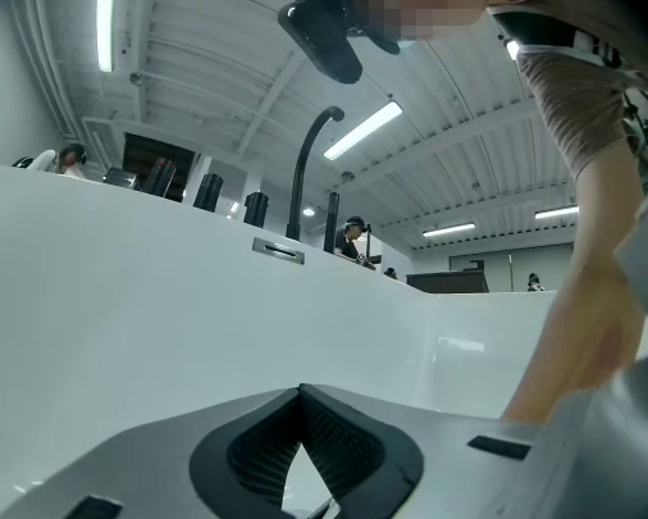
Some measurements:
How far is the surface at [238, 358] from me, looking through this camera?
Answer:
27.4 centimeters.
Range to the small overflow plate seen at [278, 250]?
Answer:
35.8 centimeters.
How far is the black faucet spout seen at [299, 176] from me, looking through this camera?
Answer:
47.8 centimeters.
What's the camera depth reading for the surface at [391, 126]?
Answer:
235.3 centimeters.
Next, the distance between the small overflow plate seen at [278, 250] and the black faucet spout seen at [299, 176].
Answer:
23.1 centimeters.
